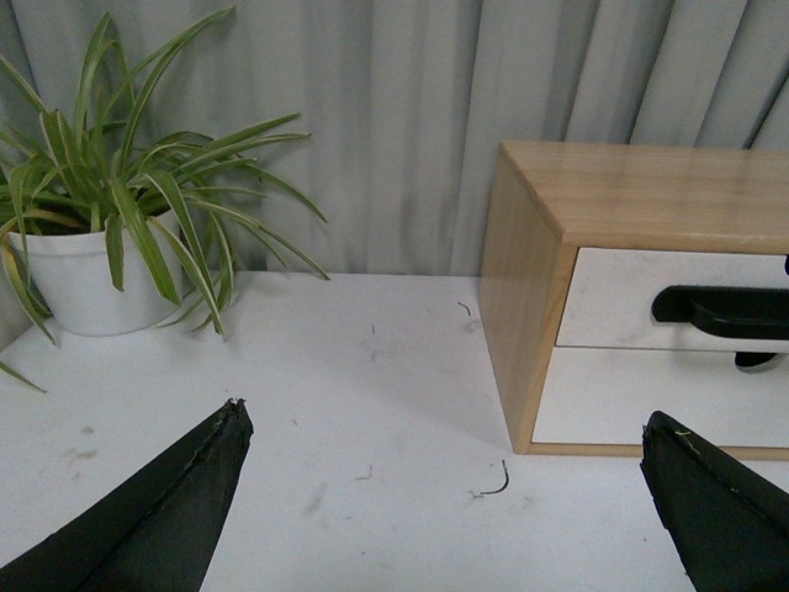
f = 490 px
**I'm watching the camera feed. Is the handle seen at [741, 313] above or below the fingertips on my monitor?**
above

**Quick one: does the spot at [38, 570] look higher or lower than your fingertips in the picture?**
lower

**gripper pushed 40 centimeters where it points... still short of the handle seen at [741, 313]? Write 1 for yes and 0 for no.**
0

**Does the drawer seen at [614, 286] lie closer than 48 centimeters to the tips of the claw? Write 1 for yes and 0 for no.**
1

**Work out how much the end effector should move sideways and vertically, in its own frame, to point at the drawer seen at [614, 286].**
right by 14.2 centimeters and down by 8.9 centimeters

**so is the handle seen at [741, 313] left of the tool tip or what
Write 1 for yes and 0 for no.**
0

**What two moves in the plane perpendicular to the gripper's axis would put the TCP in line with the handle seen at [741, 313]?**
right by 22.2 centimeters and down by 9.9 centimeters

